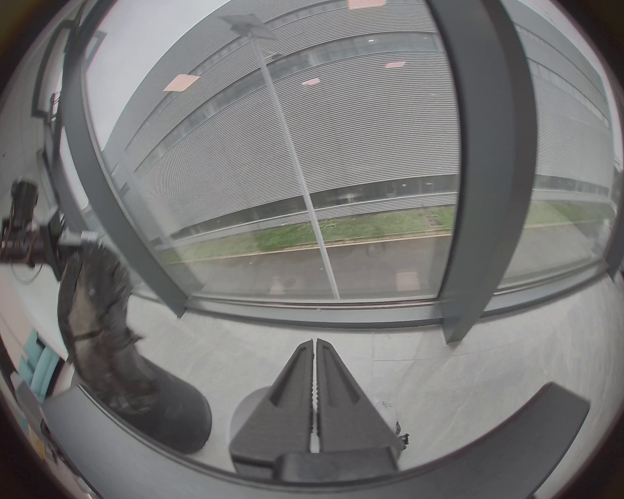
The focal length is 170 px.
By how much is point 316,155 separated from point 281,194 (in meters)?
0.148

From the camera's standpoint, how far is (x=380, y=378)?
45.4cm

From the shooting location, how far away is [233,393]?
0.508 metres

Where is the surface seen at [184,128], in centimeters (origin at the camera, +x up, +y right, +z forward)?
(37.6, -39.5, 38.6)

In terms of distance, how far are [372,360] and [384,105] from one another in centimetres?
72.7

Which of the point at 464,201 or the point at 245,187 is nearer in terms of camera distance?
the point at 464,201

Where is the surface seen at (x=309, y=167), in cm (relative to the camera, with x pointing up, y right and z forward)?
(20.5, -0.6, 40.7)

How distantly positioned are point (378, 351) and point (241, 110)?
840 mm

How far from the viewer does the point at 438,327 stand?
20.19 inches

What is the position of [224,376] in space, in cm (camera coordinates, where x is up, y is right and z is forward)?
(-53.6, -36.9, 57.3)

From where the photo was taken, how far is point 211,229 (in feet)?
2.008

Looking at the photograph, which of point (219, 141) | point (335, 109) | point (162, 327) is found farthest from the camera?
point (162, 327)

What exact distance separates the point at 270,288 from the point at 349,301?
34.4cm

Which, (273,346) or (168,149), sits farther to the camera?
(273,346)

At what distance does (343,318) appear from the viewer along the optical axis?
63.7cm

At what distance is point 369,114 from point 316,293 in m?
0.624

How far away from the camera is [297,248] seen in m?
0.574

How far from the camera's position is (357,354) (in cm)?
54.5

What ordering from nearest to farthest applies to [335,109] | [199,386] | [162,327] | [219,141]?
[335,109] < [219,141] < [199,386] < [162,327]

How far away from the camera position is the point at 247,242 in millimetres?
611

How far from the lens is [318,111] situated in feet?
1.053

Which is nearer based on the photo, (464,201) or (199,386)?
(464,201)

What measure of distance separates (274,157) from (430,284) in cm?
64.2
